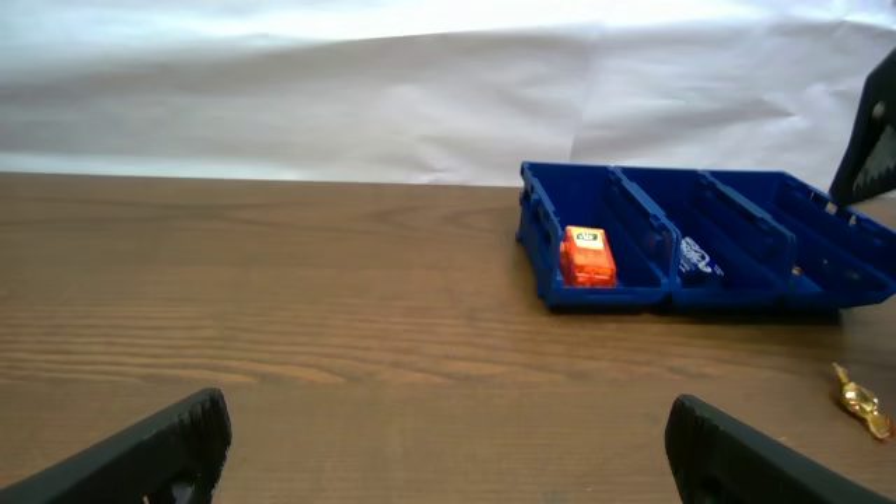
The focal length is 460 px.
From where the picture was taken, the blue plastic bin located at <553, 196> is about 50 cm away.
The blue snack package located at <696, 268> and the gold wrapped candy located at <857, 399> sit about 14 cm from each other.
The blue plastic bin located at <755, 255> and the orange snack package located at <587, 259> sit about 15 cm from each other.
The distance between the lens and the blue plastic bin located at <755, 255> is 40 cm.
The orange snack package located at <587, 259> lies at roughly 39 cm from the camera.
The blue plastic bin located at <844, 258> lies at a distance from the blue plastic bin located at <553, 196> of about 27 cm.
